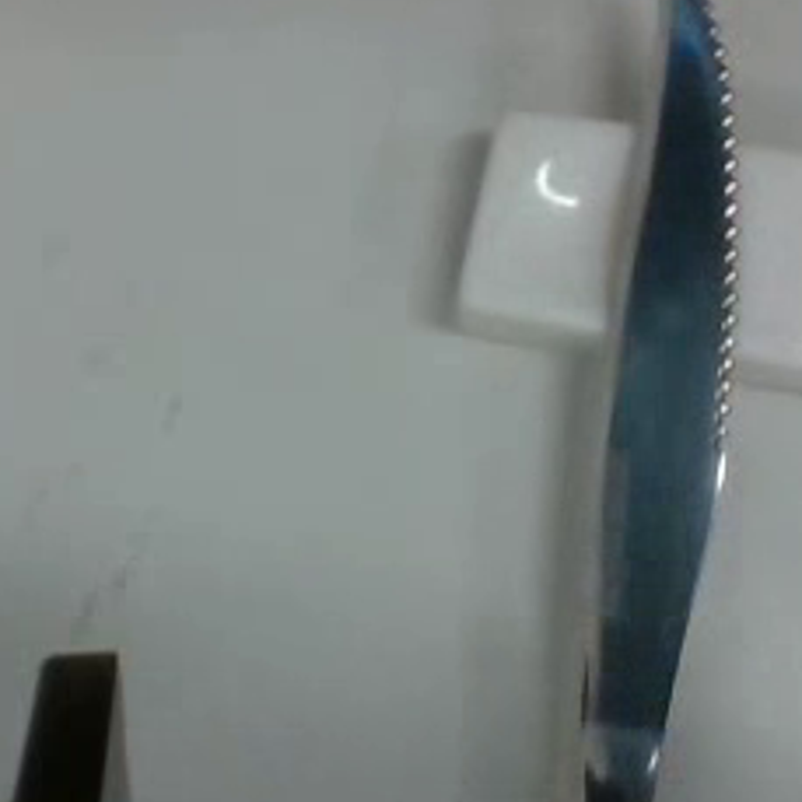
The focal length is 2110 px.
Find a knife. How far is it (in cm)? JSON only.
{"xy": [660, 485], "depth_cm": 30.0}
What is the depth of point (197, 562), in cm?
32.1
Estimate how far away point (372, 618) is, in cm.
31.3
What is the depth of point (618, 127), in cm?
30.3
